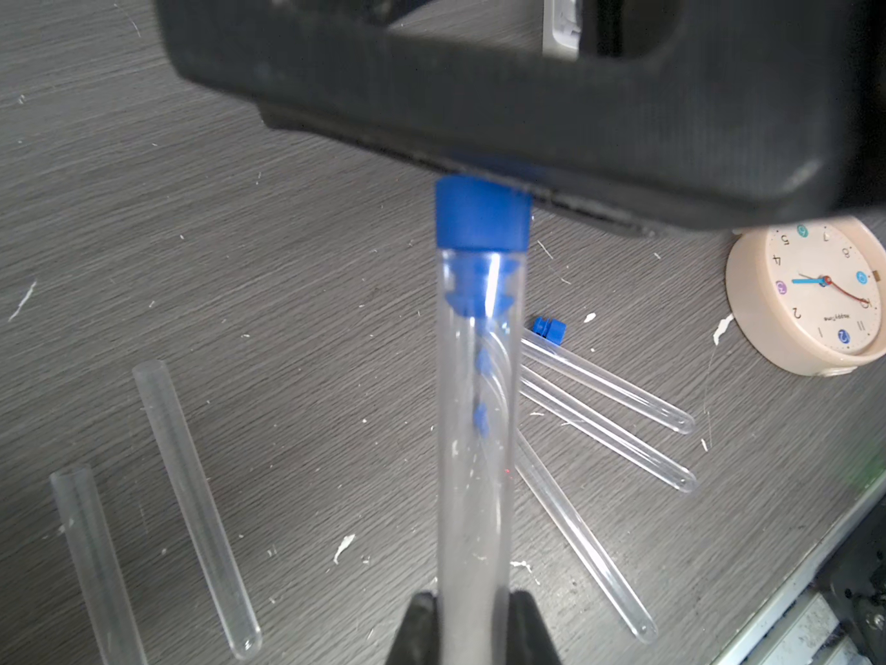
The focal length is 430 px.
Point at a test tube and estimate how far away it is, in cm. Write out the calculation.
Position in the image: (153, 380)
Opposite edges: (146, 362), (251, 655)
Size in pixels = sqrt((251 - 146)^2 + (655 - 362)^2) = 311 px
Actual size ≈ 15.3 cm
Distance = focal length * actual size / size in pixels = 430 * 15.3 / 311 = 21.2 cm
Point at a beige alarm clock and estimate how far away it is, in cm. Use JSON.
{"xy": [816, 300], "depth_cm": 31.8}
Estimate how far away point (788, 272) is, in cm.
31.9
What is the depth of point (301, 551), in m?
0.230
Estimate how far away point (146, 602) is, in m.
0.210
